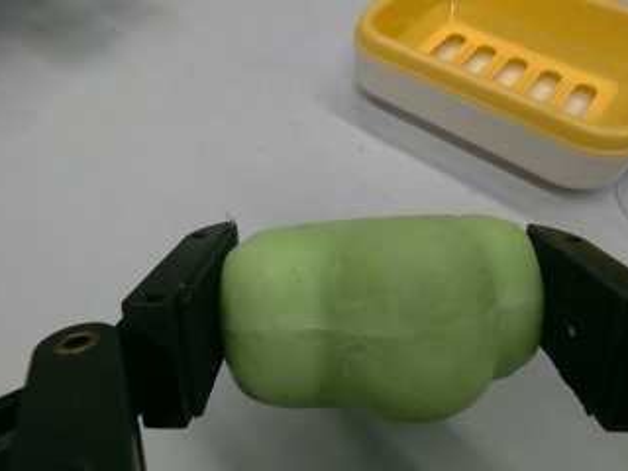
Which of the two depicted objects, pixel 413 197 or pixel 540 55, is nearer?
pixel 413 197

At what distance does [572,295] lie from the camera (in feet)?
0.247

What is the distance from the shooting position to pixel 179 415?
0.071 metres

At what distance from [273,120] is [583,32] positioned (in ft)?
0.509

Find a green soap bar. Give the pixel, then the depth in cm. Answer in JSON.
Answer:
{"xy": [379, 314], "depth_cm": 7.0}

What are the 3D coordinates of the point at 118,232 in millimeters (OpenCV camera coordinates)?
(-80, -1, 180)

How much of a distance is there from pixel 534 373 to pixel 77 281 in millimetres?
168

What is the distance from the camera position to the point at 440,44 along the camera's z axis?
0.722 feet

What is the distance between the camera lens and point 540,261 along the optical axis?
0.085 meters

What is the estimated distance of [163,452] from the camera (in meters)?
0.133

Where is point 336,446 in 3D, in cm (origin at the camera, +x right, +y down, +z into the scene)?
(0.7, 6.4, 12.9)

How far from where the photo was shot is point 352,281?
7.3cm

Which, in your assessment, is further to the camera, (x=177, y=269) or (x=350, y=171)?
(x=350, y=171)

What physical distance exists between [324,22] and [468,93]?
12.6 cm

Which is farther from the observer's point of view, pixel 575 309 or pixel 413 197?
pixel 413 197

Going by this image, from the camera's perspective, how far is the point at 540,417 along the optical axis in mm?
128

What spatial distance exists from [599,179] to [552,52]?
86 millimetres

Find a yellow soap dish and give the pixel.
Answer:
(524, 83)

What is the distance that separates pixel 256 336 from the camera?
0.076 meters
